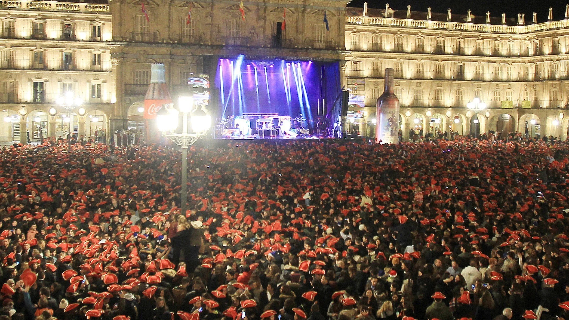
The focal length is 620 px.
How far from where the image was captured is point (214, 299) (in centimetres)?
875

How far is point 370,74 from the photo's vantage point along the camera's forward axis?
52.0m

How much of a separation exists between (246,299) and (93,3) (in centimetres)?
4192

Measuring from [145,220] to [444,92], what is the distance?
4350 cm

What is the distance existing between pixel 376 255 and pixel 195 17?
36.2 meters

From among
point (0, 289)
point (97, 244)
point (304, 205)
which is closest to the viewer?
point (0, 289)

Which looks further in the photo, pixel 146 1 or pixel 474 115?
pixel 474 115

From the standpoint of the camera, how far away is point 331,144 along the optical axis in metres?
30.5

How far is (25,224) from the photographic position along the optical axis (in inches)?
496

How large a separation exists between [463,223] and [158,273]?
6.94 meters

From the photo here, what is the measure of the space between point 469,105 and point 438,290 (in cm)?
4705

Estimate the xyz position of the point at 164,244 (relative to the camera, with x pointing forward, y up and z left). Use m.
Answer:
(12.26, -1.62, 2.32)

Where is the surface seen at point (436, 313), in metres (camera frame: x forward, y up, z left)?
(8.35, -1.99, -1.99)

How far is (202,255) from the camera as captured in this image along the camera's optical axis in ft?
37.8

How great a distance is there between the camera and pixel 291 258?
10716mm

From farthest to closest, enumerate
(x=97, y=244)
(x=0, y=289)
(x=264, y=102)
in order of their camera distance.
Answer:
(x=264, y=102)
(x=97, y=244)
(x=0, y=289)

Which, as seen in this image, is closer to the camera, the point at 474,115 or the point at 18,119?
the point at 18,119

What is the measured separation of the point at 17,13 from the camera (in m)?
44.7

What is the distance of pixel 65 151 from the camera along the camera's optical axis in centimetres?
2765

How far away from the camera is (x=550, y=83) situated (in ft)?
169

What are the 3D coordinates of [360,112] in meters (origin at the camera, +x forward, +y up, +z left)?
(46.42, 3.57, -5.67)

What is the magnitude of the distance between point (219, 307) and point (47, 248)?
4261 mm
